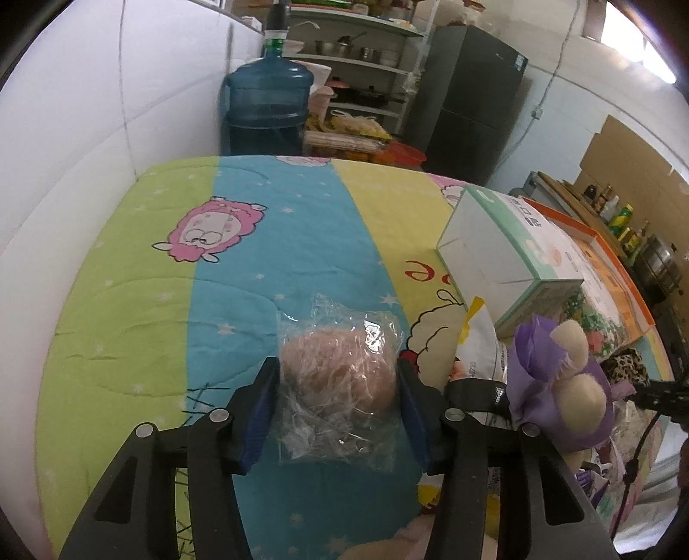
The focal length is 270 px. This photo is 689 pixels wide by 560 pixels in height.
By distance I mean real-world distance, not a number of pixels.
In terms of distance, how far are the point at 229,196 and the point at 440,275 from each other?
19.0cm

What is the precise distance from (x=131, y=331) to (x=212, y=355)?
0.190ft

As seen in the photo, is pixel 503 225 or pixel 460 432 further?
pixel 503 225

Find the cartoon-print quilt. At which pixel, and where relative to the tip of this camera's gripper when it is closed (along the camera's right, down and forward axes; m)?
(142,302), offset (-0.124, -0.030, 0.004)

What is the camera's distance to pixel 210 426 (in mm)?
65

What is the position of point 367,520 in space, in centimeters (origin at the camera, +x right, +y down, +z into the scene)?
(1.2, 10.1, 8.7)

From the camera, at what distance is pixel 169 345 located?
12.3 cm

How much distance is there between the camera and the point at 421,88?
153.5cm

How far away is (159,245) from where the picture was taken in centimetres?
16.5

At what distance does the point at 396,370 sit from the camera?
103 millimetres

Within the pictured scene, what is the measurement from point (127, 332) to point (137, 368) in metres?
0.026

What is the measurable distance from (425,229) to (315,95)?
115.6 centimetres

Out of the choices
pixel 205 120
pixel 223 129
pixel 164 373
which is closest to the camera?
pixel 164 373

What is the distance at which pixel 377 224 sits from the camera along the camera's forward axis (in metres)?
0.215

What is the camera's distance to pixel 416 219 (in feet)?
0.760

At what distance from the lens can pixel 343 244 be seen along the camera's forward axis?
19.3 centimetres

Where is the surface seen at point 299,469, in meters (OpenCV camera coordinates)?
(-0.018, 0.078, 0.099)

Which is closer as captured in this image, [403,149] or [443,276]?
[443,276]
